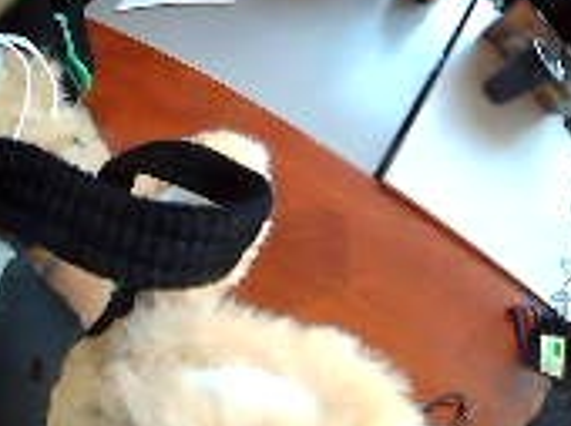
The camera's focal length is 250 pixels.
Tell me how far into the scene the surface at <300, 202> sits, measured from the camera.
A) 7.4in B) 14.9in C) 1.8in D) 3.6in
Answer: B)
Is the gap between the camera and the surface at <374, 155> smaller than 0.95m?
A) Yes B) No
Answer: A)
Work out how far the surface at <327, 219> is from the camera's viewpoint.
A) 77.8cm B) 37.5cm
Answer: B)
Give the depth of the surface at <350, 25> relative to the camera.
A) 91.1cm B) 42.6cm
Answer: B)
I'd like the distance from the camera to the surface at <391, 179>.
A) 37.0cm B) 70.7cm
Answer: A)
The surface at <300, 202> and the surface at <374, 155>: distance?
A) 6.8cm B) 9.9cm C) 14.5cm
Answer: C)
